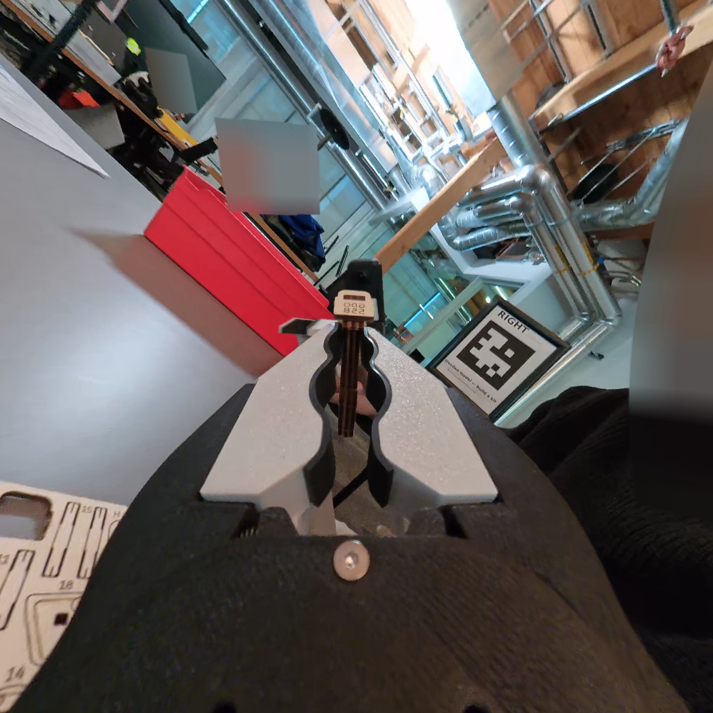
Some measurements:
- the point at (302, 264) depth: 1.660 m
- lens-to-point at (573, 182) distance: 2.961 m
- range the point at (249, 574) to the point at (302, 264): 1.724 m
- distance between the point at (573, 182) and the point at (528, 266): 0.855 m
